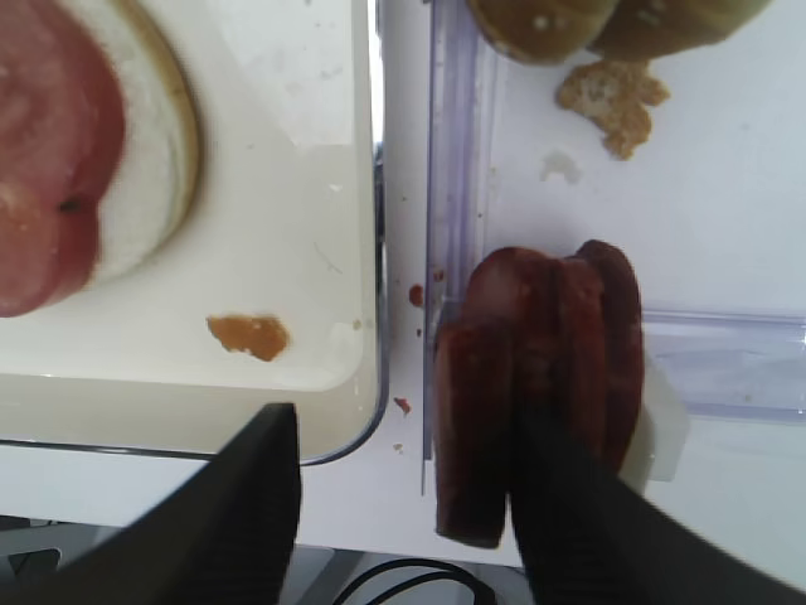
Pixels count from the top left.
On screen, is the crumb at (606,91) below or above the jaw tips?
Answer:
Above.
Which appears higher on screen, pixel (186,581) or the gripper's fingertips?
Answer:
The gripper's fingertips.
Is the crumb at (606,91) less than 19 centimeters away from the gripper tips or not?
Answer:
Yes.
